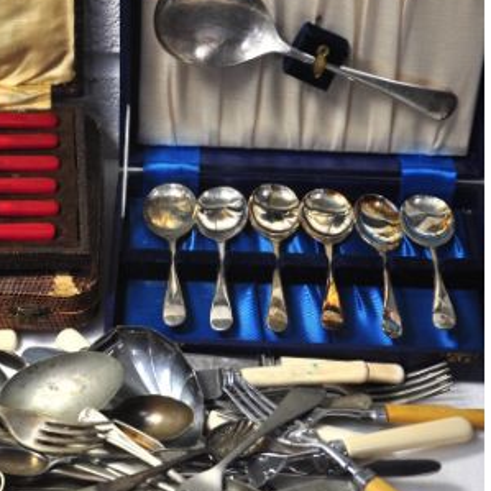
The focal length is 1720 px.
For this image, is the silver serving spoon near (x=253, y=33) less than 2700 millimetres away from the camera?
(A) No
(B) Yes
B
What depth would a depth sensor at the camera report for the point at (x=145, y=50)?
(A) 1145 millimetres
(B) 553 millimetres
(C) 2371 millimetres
A
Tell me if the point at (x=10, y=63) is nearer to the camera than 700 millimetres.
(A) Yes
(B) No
B
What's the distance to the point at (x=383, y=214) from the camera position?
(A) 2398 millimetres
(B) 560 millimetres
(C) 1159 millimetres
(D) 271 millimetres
C
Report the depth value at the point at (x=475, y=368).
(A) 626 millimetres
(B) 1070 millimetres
B
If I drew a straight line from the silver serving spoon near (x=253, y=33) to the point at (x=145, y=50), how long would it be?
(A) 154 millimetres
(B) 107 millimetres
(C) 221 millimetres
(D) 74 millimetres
D
